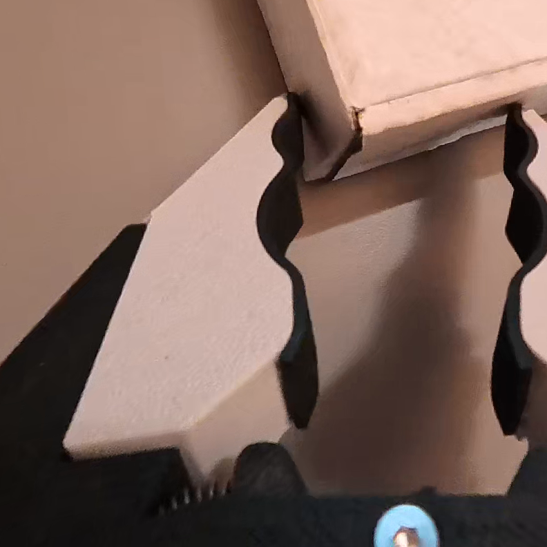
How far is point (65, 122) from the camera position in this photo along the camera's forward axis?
0.509 feet

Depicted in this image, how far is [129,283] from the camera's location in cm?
9.0

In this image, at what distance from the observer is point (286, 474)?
0.07m

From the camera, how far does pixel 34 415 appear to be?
3.01 inches

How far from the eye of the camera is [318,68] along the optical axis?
0.11 meters

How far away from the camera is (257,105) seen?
157 mm

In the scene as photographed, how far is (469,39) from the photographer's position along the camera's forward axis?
0.10 meters
